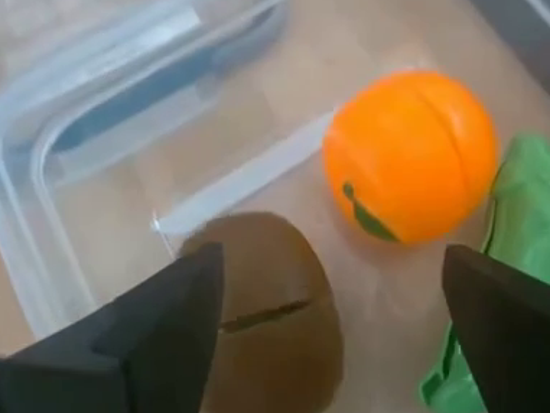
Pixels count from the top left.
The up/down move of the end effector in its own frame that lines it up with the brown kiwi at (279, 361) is 27 millimeters down.
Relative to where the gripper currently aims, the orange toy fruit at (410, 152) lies 25 millimeters to the right and 21 millimeters up.
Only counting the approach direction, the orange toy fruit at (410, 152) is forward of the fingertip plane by 35 millimeters.
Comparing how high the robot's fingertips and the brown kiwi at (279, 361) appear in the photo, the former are higher.
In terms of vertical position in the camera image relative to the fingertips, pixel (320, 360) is further down.
